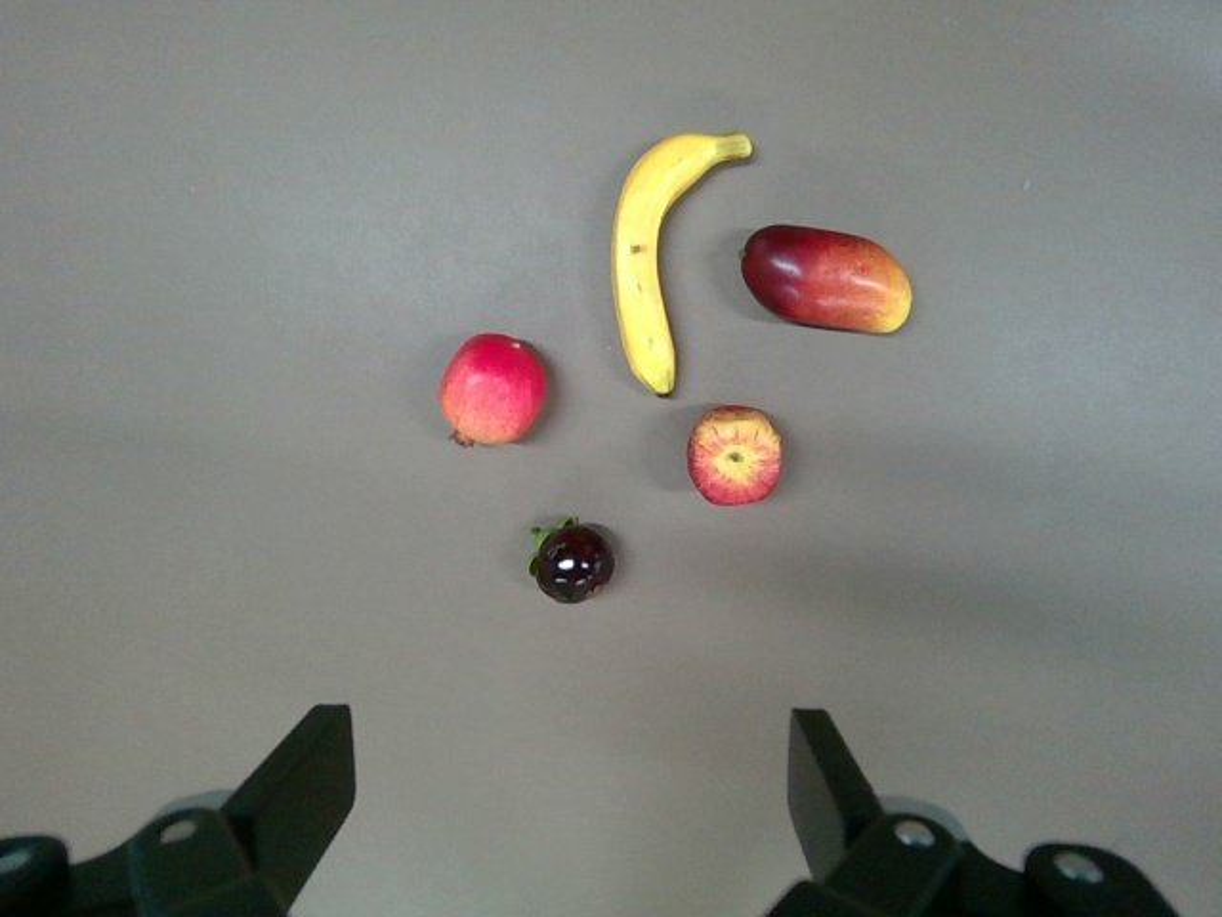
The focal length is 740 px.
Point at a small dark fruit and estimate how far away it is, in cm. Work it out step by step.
Location: (575, 558)
Endpoints: (531, 560), (613, 560)
Span in the image = 613 - 531 = 82 px
Physical span ~ 6.2 cm
Distance from the camera = focal length * physical span / span in the image = 740 * 6.2 / 82 = 56.0 cm
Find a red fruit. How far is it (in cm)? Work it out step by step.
Location: (493, 383)
Endpoints: (493, 335), (493, 444)
Span in the image = 444 - 335 = 109 px
Physical span ~ 7.7 cm
Distance from the camera = focal length * physical span / span in the image = 740 * 7.7 / 109 = 52.3 cm
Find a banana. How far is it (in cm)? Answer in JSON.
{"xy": [676, 163], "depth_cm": 51.1}
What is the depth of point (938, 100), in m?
0.52
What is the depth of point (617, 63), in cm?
53.5
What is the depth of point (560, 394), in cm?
57.8
